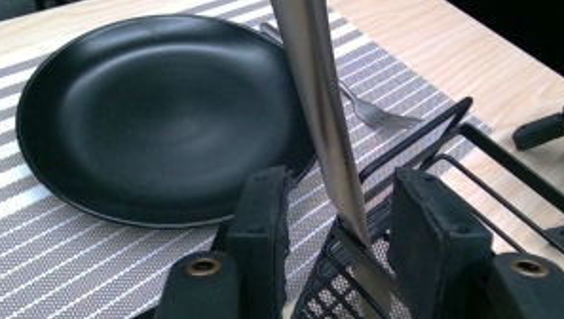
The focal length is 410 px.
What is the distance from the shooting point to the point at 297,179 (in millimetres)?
266

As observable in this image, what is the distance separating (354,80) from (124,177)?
0.214 metres

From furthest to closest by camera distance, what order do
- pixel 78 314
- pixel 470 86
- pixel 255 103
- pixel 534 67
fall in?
1. pixel 534 67
2. pixel 470 86
3. pixel 255 103
4. pixel 78 314

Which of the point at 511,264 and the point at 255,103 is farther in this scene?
the point at 255,103

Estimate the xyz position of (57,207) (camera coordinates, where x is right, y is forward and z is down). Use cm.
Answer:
(-14.1, 26.4, 3.1)

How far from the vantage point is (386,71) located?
15.38 inches

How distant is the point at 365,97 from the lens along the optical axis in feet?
1.189

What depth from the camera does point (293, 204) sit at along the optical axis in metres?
0.284

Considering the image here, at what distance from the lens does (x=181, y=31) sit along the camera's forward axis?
1.161 feet

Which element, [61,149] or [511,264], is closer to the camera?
[511,264]

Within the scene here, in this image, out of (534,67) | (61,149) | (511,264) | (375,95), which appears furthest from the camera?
(534,67)

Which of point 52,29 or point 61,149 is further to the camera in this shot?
point 52,29

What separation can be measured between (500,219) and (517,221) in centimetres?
1.4

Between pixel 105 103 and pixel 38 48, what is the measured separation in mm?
98

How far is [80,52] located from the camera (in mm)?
323

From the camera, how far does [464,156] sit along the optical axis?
333 millimetres

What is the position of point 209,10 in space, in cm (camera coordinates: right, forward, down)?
(-7.1, 41.8, -14.7)

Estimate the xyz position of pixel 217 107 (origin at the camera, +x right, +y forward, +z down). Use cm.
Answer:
(-4.9, 32.5, -4.0)

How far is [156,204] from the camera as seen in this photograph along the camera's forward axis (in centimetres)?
25.9

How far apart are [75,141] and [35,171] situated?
4.2cm

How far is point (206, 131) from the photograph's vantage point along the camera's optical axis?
30.9 cm

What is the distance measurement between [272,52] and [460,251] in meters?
0.297

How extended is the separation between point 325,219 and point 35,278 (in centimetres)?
17.7
